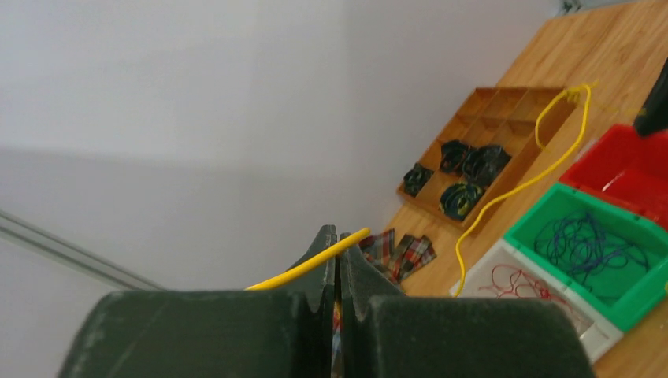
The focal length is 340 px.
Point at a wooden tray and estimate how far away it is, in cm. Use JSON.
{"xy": [495, 117], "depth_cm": 77.8}
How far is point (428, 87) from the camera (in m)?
0.844
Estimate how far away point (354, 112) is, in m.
0.790
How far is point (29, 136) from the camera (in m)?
0.580
